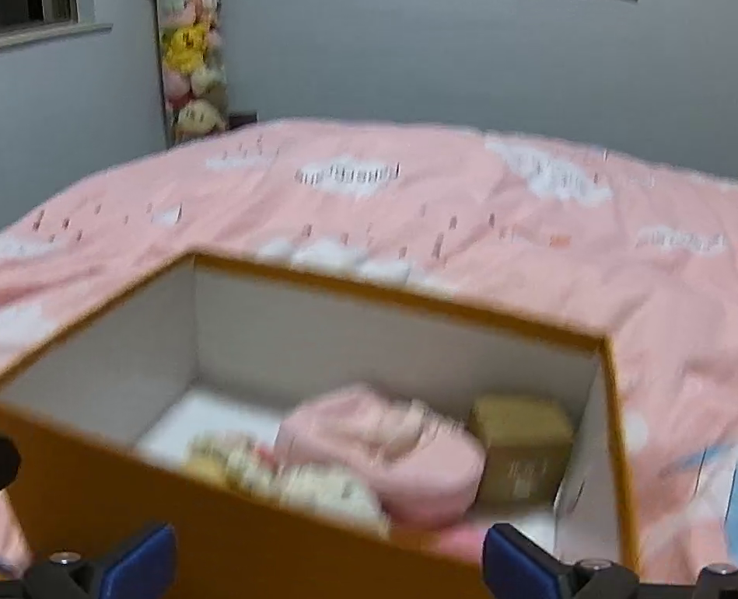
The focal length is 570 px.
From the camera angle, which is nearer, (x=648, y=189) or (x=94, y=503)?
(x=94, y=503)

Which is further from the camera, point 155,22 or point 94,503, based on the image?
point 155,22

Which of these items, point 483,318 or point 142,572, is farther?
point 483,318

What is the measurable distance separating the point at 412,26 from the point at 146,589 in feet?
7.377

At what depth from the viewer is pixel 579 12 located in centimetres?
183.5

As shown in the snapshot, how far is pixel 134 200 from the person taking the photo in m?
0.882

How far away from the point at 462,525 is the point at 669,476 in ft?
0.443

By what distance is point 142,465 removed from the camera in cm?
20.1

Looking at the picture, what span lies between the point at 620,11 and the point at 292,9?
49.00 inches

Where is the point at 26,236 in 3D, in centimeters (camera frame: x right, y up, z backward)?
(-47.8, 10.5, -71.9)

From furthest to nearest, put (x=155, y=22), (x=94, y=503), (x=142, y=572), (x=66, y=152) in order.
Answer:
(x=155, y=22)
(x=66, y=152)
(x=94, y=503)
(x=142, y=572)

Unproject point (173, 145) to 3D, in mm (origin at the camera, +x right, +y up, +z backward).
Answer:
(-815, 677, -2327)

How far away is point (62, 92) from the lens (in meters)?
1.707

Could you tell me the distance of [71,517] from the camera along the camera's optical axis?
231 millimetres

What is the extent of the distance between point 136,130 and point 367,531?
229.0cm

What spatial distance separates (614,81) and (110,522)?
7.063 ft

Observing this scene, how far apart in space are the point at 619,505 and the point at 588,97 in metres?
2.045

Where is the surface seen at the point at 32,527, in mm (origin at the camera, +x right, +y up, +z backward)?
(-176, -114, -249)

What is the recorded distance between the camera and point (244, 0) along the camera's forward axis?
214.9 cm

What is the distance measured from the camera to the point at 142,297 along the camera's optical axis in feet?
1.162

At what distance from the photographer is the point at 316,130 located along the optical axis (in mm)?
1331

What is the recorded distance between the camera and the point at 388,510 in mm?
306

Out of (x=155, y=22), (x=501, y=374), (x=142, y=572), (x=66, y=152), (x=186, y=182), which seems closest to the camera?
(x=142, y=572)
